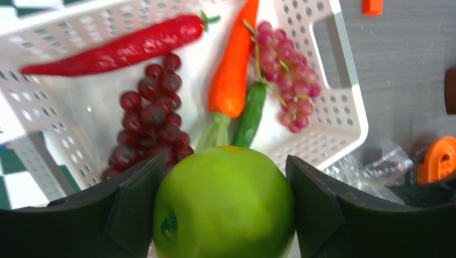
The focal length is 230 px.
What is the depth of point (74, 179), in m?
0.190
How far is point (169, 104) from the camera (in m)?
0.220
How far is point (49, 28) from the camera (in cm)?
15.6
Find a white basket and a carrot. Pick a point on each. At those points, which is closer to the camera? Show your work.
White basket: at (49, 36), depth ≈ 16.7 cm
Carrot: at (228, 83), depth ≈ 24.6 cm
Depths: 16.7 < 24.6
Closer: white basket
